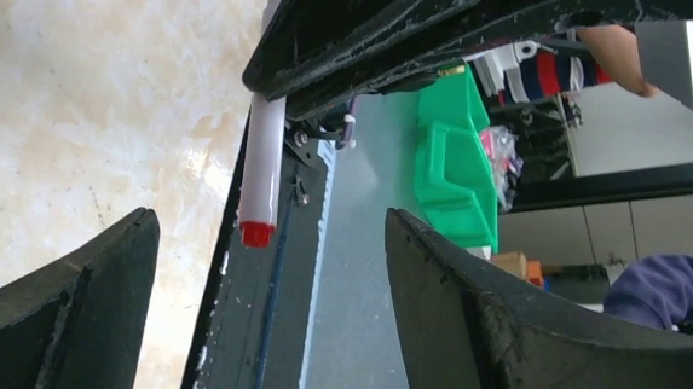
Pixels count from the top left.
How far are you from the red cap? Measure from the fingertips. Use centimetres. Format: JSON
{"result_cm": 1.6}

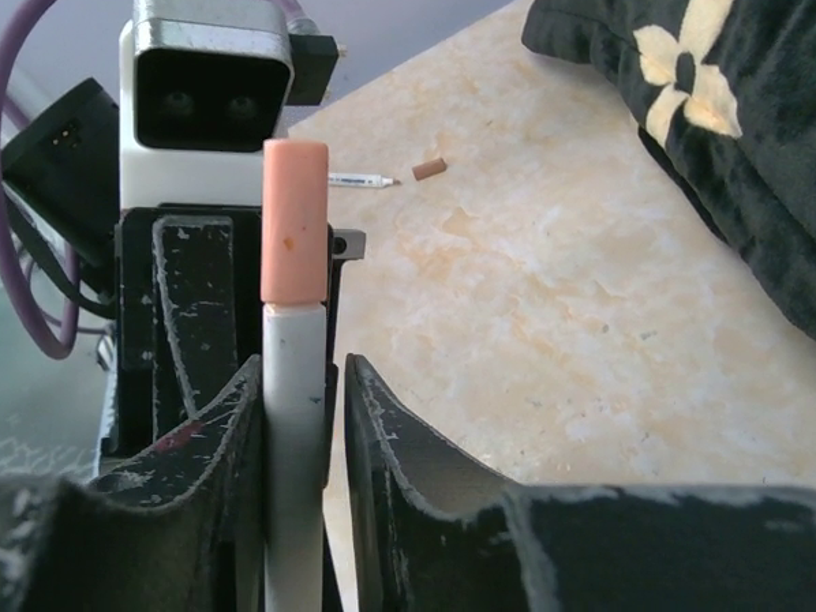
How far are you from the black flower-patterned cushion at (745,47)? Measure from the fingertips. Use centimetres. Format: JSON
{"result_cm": 29.8}

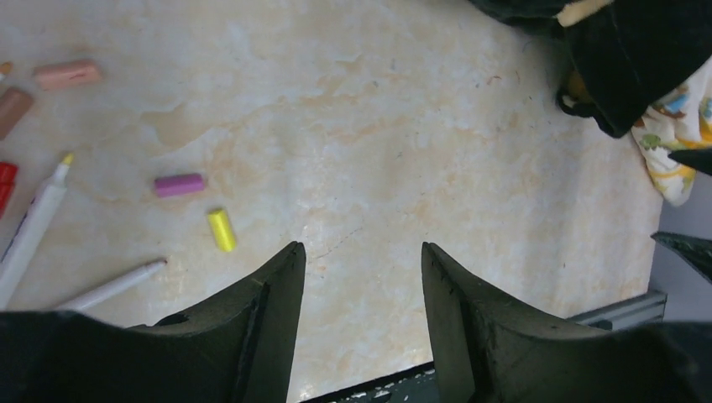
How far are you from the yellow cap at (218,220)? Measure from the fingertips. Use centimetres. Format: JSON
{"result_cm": 15.4}

